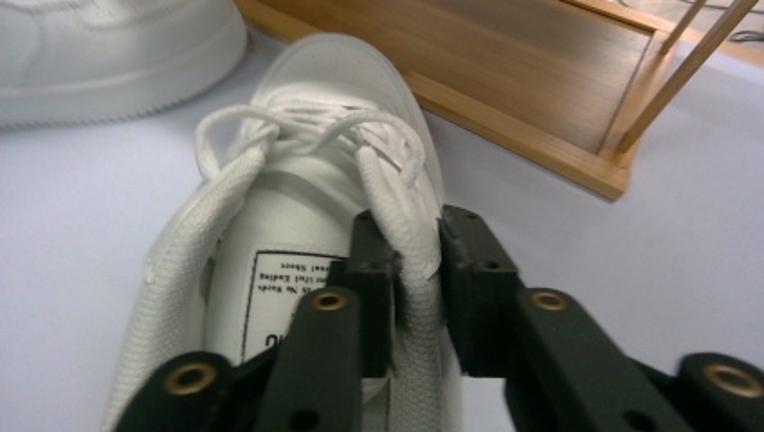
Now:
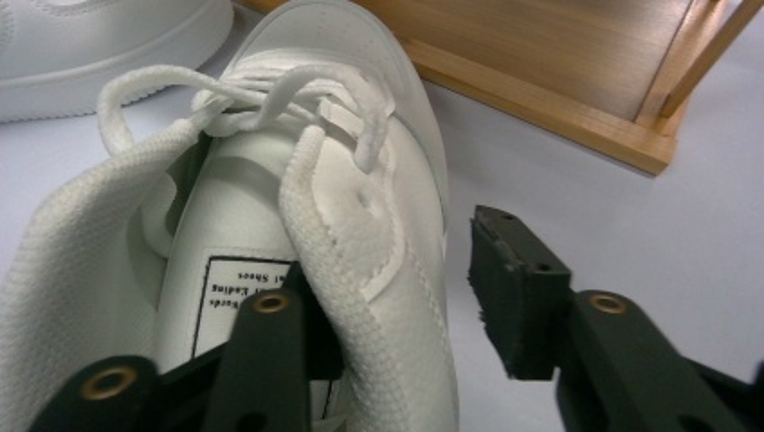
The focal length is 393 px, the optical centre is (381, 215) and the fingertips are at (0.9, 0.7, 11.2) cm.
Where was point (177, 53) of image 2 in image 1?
[195, 71]
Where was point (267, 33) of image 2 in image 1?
[290, 65]
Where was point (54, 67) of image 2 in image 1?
[80, 78]
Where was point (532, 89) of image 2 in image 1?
[512, 121]
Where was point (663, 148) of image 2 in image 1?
[620, 178]
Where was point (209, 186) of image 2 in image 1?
[260, 194]
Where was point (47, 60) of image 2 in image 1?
[74, 71]
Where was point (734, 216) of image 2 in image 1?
[674, 238]
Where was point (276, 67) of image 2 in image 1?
[308, 100]
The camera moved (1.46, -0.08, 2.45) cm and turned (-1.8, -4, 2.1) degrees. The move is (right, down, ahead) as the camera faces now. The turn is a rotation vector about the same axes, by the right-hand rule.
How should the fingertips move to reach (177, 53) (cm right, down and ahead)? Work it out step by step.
Same point in image 1: (195, 71)
Lens distortion: small
With the camera's turn undone = (195, 71) rotated by (1.8, 4, -2.1) degrees = (220, 68)
Shift in x = 220 - 177 = 43 px
Pixels from centre = 220 - 381 = -161 px
Depth = (focal length · move right - pixels from centre · move ahead) / shift = (393 · 1.46 - (-161) · 2.45) / 43 = (573.78 - (-394.45)) / 43 = 968.23 / 43 = 22.5 cm
Right of the camera ≈ -11.8 cm
Down from the camera ≈ -9.4 cm
Offset = (right, down, depth) - fingertips = (-11.8, -9.4, 22.5) - (0.9, 0.7, 11.2) = (-12.7, -10.1, 11.3) cm
Between the fingers? no
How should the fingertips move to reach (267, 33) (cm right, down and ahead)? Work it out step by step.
Same point in image 1: (290, 65)
Lens distortion: small
With the camera's turn undone = (290, 65) rotated by (1.8, 4, -2.1) degrees = (312, 56)
Shift in x = 312 - 267 = 45 px
Pixels from centre = 312 - 381 = -69 px
Depth = (focal length · move right - pixels from centre · move ahead) / shift = (393 · 1.46 - (-69) · 2.45) / 45 = (573.78 - (-169.05)) / 45 = 742.83 / 45 = 16.5 cm
Right of the camera = (x - centre x) · depth / focal length = (267 - 381) · 16.5 / 393 = -4.8 cm
Down from the camera = (y - centre y) · depth / focal length = (33 - 215) · 16.5 / 393 = -7.6 cm
Offset = (right, down, depth) - fingertips = (-4.8, -7.6, 16.5) - (0.9, 0.7, 11.2) = (-5.7, -8.3, 5.3) cm
Between the fingers? no
